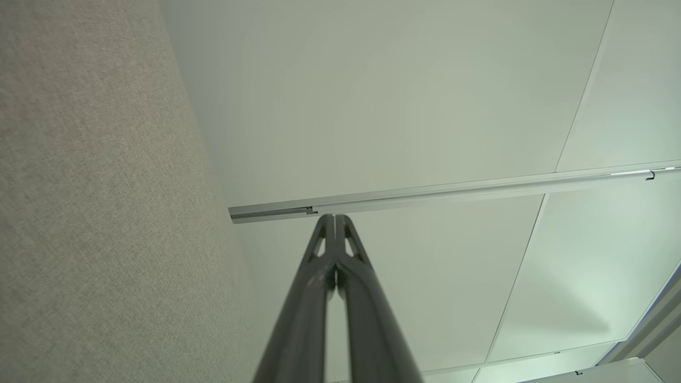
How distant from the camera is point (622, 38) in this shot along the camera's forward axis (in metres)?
0.605

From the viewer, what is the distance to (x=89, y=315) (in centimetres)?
16.0

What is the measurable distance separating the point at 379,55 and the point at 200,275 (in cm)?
56.8

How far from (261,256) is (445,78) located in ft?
2.446

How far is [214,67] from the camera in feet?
1.869

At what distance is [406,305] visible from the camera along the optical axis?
41.02 inches

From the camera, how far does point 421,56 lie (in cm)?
59.9

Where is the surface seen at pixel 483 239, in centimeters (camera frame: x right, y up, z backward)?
(49.9, -13.7, -91.0)

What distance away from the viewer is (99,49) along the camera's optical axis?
195 mm

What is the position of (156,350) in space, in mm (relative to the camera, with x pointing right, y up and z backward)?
(-158, -128, -215)

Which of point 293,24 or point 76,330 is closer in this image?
point 76,330

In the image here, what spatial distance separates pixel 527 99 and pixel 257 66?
26.82 inches

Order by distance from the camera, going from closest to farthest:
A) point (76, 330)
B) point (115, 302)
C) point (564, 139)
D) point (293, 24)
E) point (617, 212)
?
point (76, 330)
point (115, 302)
point (293, 24)
point (564, 139)
point (617, 212)

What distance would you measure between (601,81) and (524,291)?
814mm

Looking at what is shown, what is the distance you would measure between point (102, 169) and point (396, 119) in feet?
1.999

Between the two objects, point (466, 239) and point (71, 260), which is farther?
point (466, 239)

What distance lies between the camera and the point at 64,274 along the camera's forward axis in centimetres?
14.7

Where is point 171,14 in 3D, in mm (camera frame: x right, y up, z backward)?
(-343, 376, -506)

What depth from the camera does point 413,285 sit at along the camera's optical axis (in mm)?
991

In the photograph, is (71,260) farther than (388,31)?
No

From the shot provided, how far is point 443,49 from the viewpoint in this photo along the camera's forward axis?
1.951 ft

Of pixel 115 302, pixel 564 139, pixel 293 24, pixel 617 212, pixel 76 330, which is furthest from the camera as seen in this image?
pixel 617 212

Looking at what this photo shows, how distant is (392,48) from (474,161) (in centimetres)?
39.2
